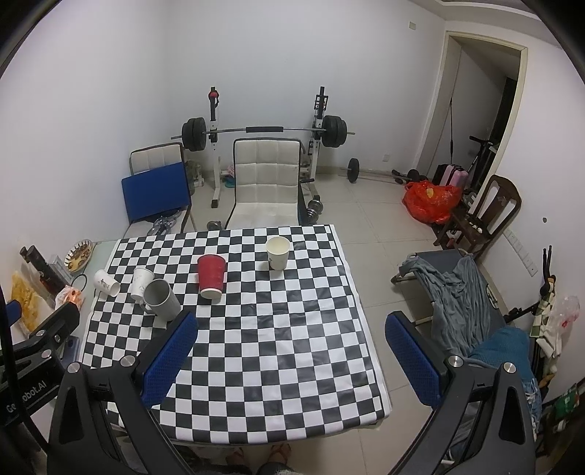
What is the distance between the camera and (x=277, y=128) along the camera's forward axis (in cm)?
182.8

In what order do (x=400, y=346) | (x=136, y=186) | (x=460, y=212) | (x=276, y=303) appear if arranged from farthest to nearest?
1. (x=460, y=212)
2. (x=136, y=186)
3. (x=276, y=303)
4. (x=400, y=346)

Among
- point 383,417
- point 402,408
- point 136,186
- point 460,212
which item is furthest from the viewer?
point 460,212

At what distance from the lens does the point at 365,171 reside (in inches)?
106.84

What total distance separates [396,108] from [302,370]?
2770 mm

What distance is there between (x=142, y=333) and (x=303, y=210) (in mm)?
1253

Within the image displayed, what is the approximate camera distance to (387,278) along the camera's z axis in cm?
163.2

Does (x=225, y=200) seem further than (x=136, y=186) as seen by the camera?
Yes

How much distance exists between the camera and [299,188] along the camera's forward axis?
4.616 feet

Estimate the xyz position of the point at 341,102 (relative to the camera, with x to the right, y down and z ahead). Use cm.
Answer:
(53.3, -154.7, 200.2)

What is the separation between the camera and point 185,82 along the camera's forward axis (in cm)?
155.4

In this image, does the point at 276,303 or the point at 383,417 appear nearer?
the point at 383,417

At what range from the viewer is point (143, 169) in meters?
1.205

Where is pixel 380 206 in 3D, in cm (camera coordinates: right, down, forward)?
(96.4, -45.3, 229.6)

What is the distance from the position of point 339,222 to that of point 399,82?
181.4 centimetres

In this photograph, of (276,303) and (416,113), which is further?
(416,113)

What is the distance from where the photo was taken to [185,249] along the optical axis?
0.739 metres

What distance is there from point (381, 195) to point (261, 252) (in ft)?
7.099

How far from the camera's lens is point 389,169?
2734mm

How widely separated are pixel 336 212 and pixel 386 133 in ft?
4.203

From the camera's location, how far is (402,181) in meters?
2.717

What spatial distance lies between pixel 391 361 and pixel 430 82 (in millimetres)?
2953

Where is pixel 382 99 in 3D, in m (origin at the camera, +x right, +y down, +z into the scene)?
(1.025, -1.673, 1.978)
